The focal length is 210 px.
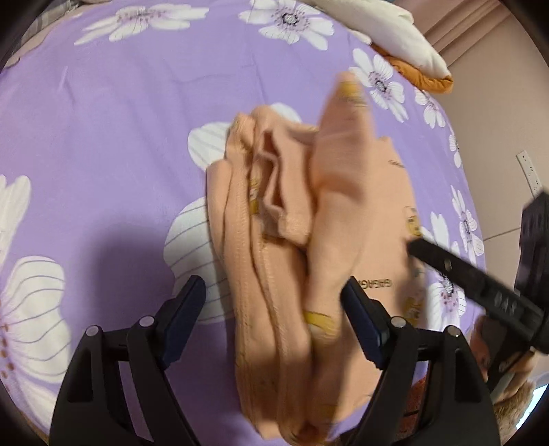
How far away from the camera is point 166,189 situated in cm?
11.8

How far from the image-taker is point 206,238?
12.0 cm

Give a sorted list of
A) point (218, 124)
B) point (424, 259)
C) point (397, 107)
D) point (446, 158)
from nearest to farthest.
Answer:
point (424, 259), point (218, 124), point (397, 107), point (446, 158)

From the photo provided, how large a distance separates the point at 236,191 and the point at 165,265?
0.197ft

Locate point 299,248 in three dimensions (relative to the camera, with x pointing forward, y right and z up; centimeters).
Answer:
(10.4, 1.2, -1.2)

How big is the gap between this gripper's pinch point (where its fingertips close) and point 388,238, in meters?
0.084

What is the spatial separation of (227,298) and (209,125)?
0.130m

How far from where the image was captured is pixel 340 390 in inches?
3.08

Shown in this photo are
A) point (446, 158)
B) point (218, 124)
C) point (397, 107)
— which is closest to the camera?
point (218, 124)

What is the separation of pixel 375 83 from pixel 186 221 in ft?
1.839

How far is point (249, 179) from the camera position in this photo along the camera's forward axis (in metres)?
0.126

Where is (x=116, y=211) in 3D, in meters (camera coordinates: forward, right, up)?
(0.098, -0.094, 0.007)

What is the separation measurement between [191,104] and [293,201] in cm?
13.2

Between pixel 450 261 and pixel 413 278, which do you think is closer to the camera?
pixel 450 261

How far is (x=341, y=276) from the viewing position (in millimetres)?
93

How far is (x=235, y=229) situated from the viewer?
0.112 m

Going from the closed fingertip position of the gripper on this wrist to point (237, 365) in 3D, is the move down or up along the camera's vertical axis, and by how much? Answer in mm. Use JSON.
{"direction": "down", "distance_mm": 39}

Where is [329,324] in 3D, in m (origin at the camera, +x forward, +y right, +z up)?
(0.089, 0.026, -0.047)

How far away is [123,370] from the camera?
69mm

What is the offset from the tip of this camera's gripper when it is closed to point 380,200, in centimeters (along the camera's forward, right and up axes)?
(1.2, 7.8, 5.2)

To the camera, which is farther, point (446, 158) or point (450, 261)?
point (446, 158)

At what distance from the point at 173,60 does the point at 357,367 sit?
312mm

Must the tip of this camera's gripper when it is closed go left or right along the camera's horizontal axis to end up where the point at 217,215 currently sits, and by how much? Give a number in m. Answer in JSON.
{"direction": "left", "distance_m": 0.033}

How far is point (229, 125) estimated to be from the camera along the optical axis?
159mm

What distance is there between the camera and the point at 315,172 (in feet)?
0.350

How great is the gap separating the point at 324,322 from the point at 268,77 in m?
0.262

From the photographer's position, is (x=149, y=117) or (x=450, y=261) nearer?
(x=450, y=261)
